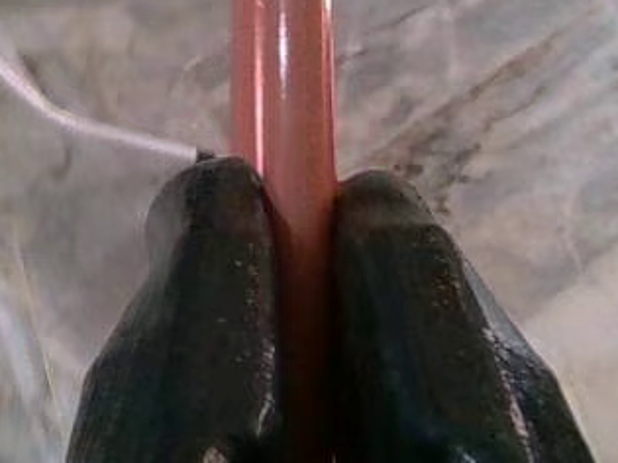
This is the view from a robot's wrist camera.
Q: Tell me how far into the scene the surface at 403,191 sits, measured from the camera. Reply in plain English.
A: In camera coordinates, the surface at 403,191 has a depth of 88 mm.
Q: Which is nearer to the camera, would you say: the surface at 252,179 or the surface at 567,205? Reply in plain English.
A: Of the surface at 252,179 and the surface at 567,205, the lower depth value goes to the surface at 252,179.
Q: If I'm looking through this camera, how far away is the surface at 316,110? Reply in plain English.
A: The photo places the surface at 316,110 at a depth of 94 mm.
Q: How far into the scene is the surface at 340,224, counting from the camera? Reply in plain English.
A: The range from the camera to the surface at 340,224 is 85 mm.
